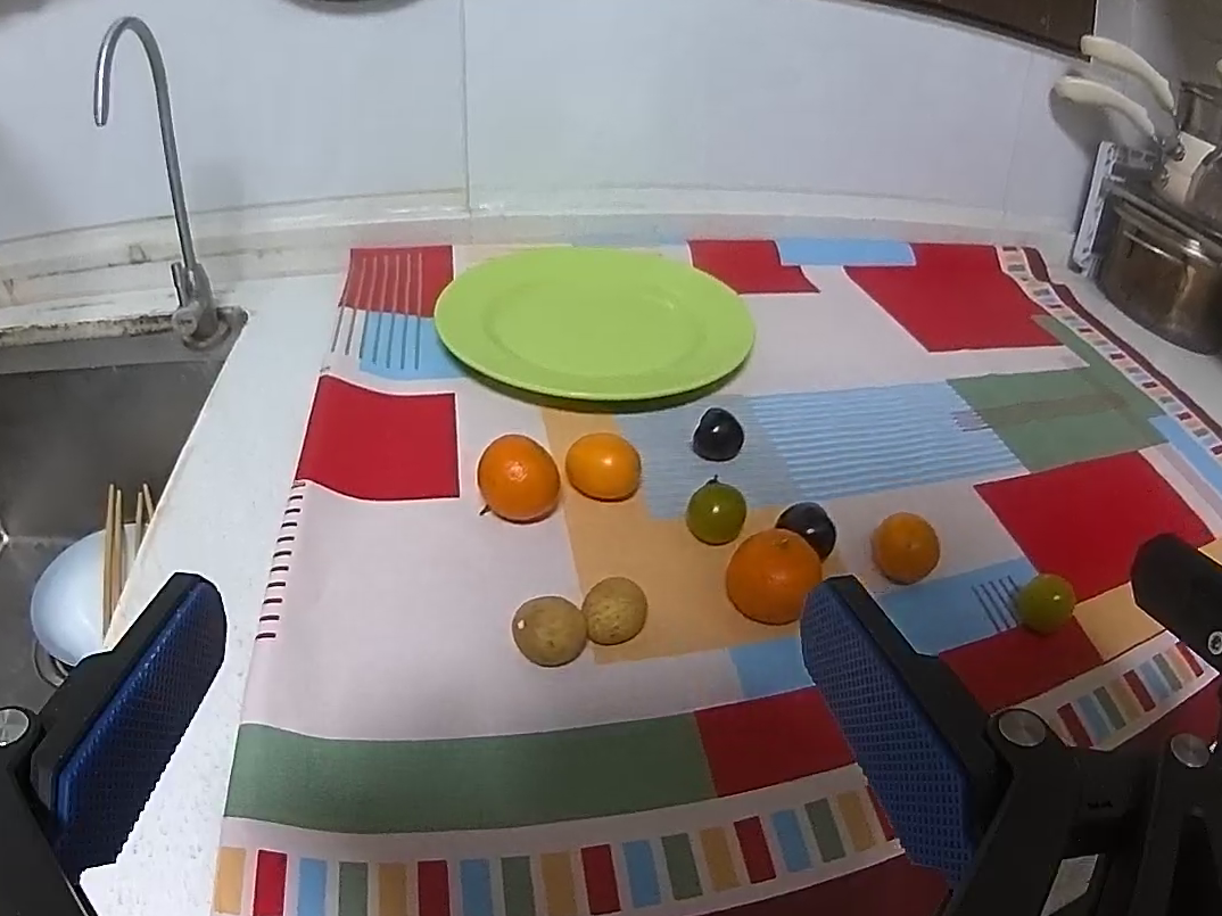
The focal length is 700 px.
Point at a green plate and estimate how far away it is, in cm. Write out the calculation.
Position in the image: (593, 321)
Endpoints: (433, 321), (756, 333)
Size in the image = sqrt((756 - 433)^2 + (333 - 321)^2) = 323 px
Real size: about 21.4 cm
Depth = focal length * real size / size in the image = 700 * 21.4 / 323 = 46.4 cm
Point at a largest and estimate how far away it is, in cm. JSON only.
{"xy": [773, 577], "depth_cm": 25.6}
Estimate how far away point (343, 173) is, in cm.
55.3
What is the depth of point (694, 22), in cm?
50.5
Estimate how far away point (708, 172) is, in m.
0.58
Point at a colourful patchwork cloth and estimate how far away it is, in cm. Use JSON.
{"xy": [522, 759], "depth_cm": 22.1}
